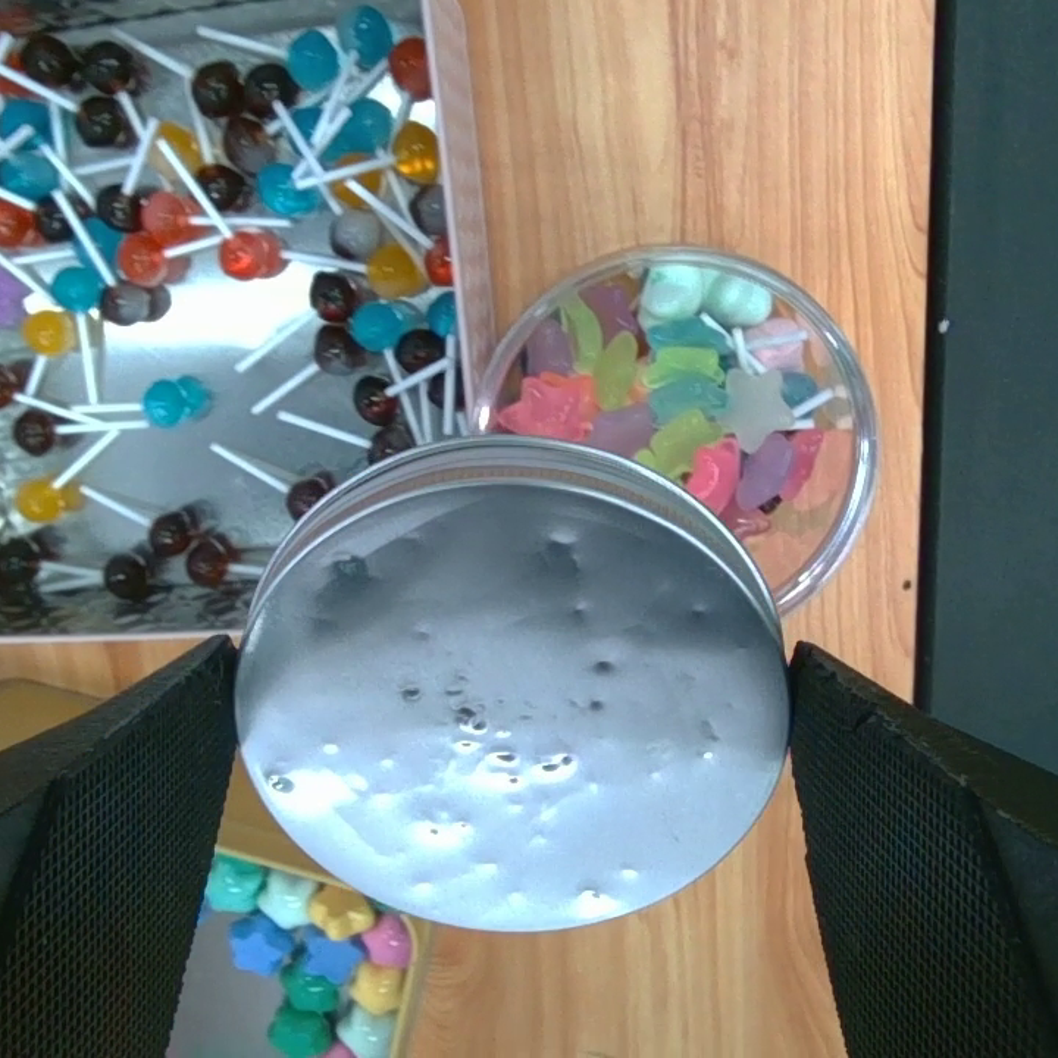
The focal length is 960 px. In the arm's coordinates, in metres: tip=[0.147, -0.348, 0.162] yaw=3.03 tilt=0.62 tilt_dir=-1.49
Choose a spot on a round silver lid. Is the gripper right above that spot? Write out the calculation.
Round silver lid: at (515, 659)
Spot straight below the gripper: (513, 659)
Gap right in the picture ≈ 0.002 m
Gap up in the picture ≈ 0.008 m
Picture right, in the arm's axes = (cos(yaw), sin(yaw)) = (cos(3.03), sin(3.03)) = (-0.994, 0.111)
Picture up, in the arm's axes = (-sin(yaw), cos(yaw)) = (-0.111, -0.994)
Move = gap right · picture right + gap up · picture up = 0.002 · (-0.994, 0.111) + 0.008 · (-0.111, -0.994) = (-0.003, -0.008) m
New position = tip + move = (0.147, -0.348) + (-0.003, -0.008) = (0.144, -0.356) m
Distance to move = √((-0.003)² + (-0.008)²) = 0.009 m
Lined up (within 0.02 m)? 0.009 < 0.02, so yes
